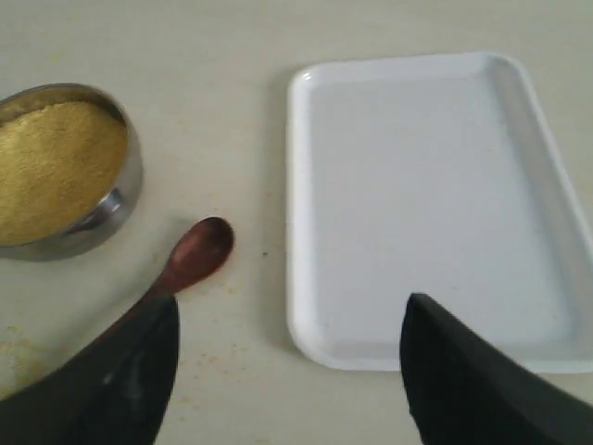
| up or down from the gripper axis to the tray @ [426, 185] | down |
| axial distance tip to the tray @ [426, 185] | 8.8 inches |
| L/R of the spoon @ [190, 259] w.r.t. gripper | left |
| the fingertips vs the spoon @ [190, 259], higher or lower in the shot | lower |
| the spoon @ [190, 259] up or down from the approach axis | down |
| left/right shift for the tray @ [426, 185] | 4.0 inches to the right |
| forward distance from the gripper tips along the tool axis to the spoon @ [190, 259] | 7.5 inches |
